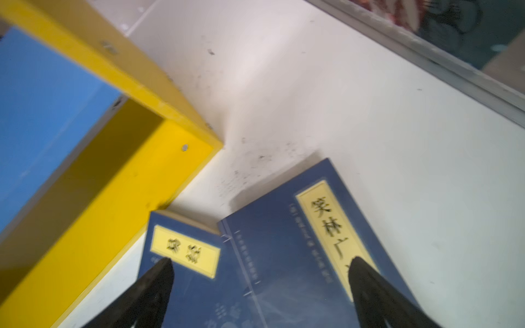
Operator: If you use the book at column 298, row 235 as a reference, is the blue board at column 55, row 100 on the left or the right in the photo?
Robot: left
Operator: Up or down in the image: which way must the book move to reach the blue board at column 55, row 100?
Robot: up
